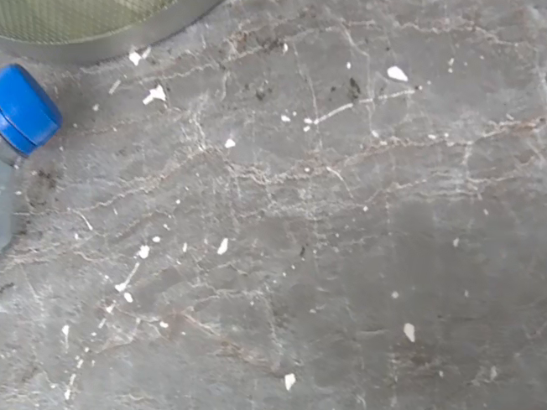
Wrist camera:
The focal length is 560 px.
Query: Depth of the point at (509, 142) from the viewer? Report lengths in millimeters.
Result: 234 mm
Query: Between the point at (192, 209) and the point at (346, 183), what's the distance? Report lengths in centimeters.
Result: 6.8 cm
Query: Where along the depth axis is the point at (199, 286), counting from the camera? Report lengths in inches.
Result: 9.4 in
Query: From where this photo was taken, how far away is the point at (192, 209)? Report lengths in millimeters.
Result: 253 mm
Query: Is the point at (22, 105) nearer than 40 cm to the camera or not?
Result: yes
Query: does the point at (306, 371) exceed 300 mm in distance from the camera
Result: no
